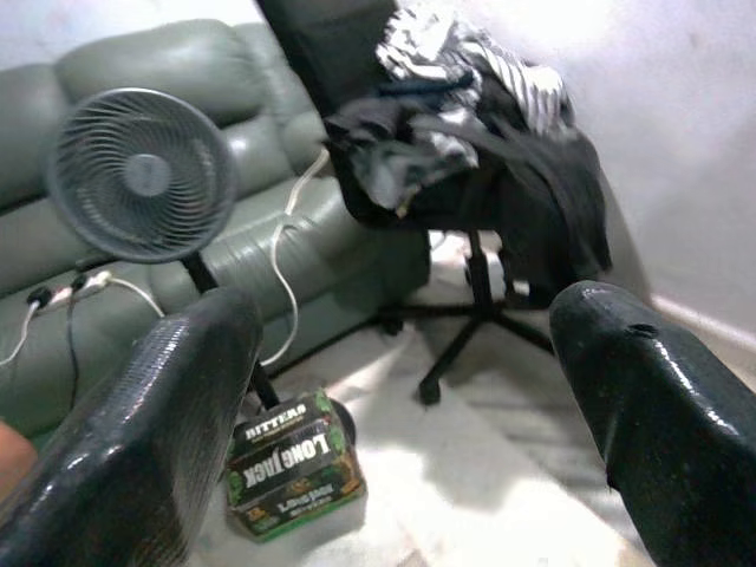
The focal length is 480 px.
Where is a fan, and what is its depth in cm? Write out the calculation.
Pixel: (143, 177)
Edge pixels: (119, 258), (179, 100)
Span in pixels = √((179 − 119)² + (258 − 100)²) = 169 px
Actual span ≈ 23.4 cm
Distance from the camera = focal length × actual span ÷ span in pixels = 480 × 23.4 ÷ 169 = 66.5 cm
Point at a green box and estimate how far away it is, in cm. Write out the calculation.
Pixel: (289, 468)
Edge pixels: (265, 412), (314, 517)
Span in pixels = √((314 − 265)² + (517 − 412)²) = 116 px
Actual span ≈ 21.5 cm
Distance from the camera = focal length × actual span ÷ span in pixels = 480 × 21.5 ÷ 116 = 89.0 cm
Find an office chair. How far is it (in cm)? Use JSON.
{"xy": [473, 177], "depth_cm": 80.4}
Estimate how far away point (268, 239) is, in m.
1.033
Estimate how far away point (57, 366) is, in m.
0.914
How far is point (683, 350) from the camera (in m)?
0.067
